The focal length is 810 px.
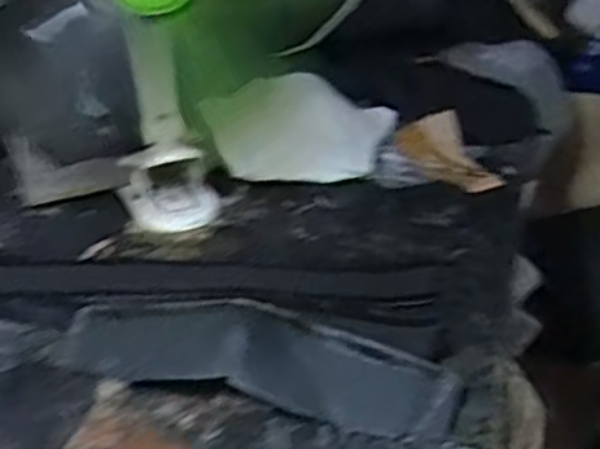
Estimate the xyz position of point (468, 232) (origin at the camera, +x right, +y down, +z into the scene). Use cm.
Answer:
(17.3, 0.8, 81.9)

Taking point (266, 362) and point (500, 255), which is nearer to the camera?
point (266, 362)

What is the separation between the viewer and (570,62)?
142.0 cm

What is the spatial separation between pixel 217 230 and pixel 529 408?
0.559 meters

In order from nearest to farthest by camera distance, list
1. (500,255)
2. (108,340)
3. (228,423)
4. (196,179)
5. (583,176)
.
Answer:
(228,423) < (108,340) < (500,255) < (196,179) < (583,176)

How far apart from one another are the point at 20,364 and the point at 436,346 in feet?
1.137

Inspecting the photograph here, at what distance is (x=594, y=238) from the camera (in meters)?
1.190

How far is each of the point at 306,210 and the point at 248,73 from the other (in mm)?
202

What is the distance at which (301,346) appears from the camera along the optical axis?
646 millimetres

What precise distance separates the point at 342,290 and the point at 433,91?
0.399m

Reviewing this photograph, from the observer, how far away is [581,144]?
125.2cm

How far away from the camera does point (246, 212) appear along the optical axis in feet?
2.857

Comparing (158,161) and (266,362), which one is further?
(158,161)

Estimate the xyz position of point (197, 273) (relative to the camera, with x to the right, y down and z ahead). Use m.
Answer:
(-0.097, 0.047, 0.770)

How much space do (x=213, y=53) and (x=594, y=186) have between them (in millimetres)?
653

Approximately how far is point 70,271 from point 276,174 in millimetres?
256

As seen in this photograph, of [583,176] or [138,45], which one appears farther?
[583,176]

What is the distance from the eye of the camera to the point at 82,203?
35.58 inches

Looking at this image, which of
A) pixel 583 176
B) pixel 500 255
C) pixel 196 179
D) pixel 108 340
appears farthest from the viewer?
pixel 583 176

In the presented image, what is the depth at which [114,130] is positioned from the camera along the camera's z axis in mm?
1026

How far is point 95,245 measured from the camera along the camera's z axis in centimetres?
84.0

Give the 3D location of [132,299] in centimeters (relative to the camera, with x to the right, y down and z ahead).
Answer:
(-14.9, 6.8, 72.6)

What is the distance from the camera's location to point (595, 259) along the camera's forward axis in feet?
3.957
